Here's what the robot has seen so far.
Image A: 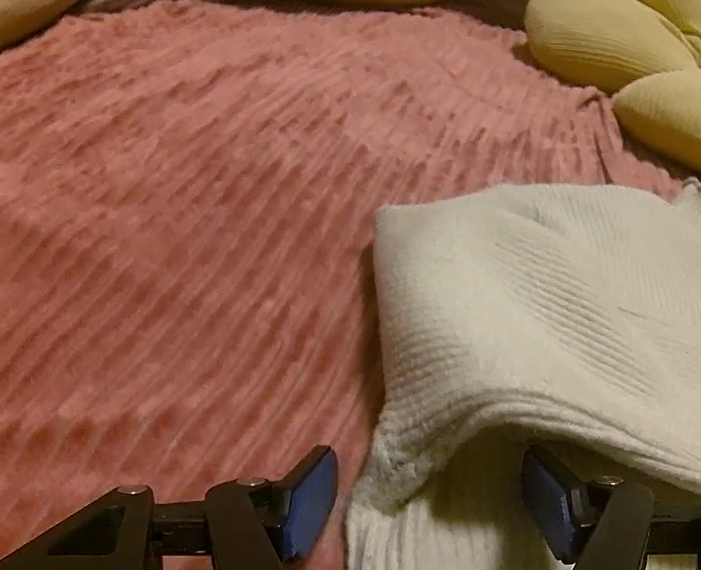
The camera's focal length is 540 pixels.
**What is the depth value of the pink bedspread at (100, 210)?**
Relative to the camera, the pink bedspread at (100, 210) sits at a depth of 10 inches.

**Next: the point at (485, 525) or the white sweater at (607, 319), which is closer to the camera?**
Of the two, the point at (485, 525) and the white sweater at (607, 319), the one nearest the camera is the point at (485, 525).

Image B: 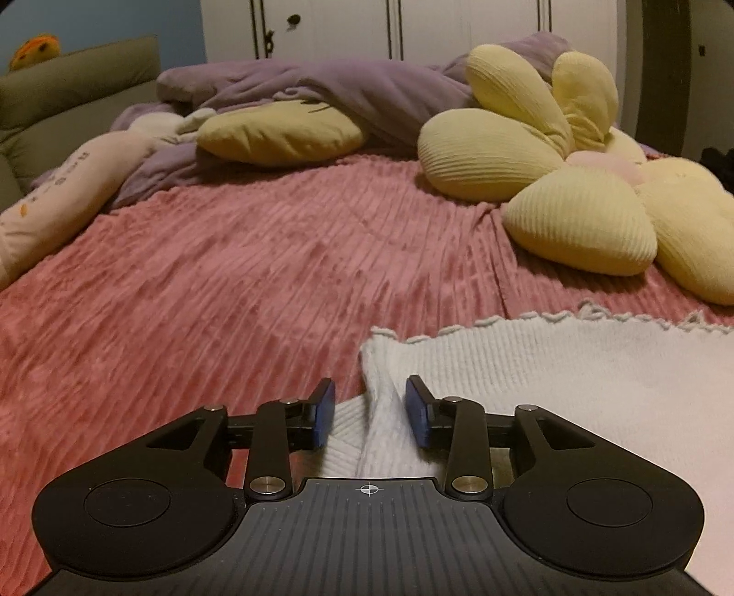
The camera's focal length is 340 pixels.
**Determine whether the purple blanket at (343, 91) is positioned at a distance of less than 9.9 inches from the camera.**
no

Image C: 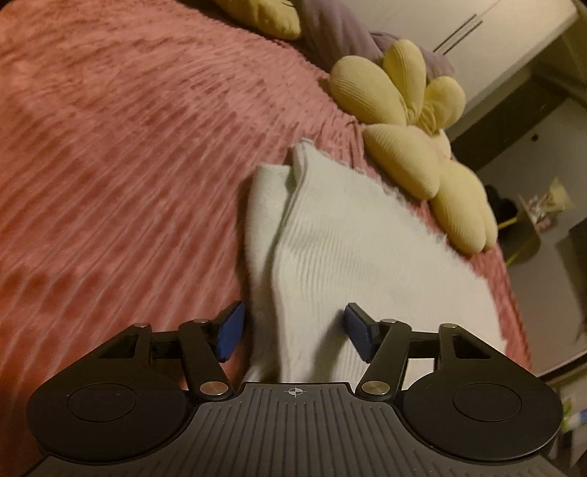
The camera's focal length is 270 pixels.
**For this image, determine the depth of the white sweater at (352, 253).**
The white sweater at (352, 253) appears at a camera distance of 7 inches.

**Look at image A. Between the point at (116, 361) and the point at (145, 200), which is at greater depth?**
Comparing how far the point at (116, 361) and the point at (145, 200) are from the camera, the farther is the point at (145, 200).

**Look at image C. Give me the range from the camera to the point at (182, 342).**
The estimated depth of the point at (182, 342) from the camera is 3 inches.

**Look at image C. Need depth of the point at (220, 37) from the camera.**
Along the camera's viewing axis, the point at (220, 37) is 13 inches out.

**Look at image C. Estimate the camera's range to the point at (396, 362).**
The distance from the camera to the point at (396, 362) is 3 inches.

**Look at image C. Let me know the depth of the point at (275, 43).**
The photo places the point at (275, 43) at a depth of 18 inches.

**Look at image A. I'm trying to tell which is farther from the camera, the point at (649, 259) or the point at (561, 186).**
Given the point at (649, 259) and the point at (561, 186), the farther one from the lens is the point at (561, 186).

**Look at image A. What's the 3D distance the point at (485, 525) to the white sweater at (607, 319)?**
The segment joining the point at (485, 525) and the white sweater at (607, 319) has a length of 4 inches.

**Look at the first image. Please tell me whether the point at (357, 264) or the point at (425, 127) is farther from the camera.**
Measured from the camera, the farther of the point at (357, 264) and the point at (425, 127) is the point at (425, 127).

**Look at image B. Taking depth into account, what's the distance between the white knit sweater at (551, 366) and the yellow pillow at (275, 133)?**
Measured in 3D, the distance from the white knit sweater at (551, 366) to the yellow pillow at (275, 133) is 18 inches.

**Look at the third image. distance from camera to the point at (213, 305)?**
The photo places the point at (213, 305) at a depth of 6 inches.

